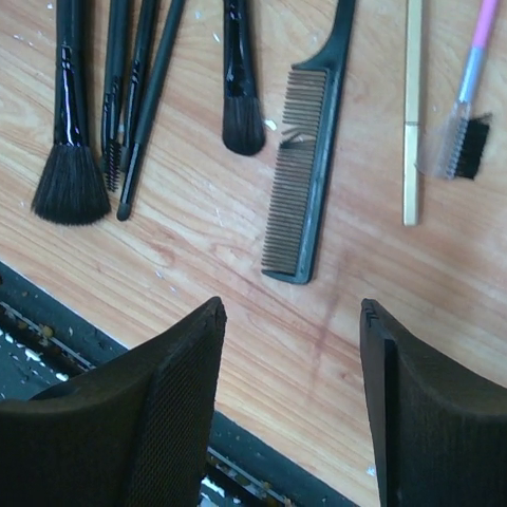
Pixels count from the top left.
Q1. Is it wrong to say the comb at pixel (311, 115) isn't to the right of the tan-handled brush at pixel (416, 108)?
A1. No.

Q2. Measuring horizontal pixel position from the image's left edge, is the comb at pixel (311, 115) farther from that edge than the tan-handled brush at pixel (416, 108)?
A2. No.

Q3. Because of the pink-handled brush at pixel (451, 145), which side of the frame is the safe lane, left or right?
A3. Left.

Q4. If the pink-handled brush at pixel (451, 145) gets towed away from the middle of the image, which side goes first, right or left?
A4. Right.

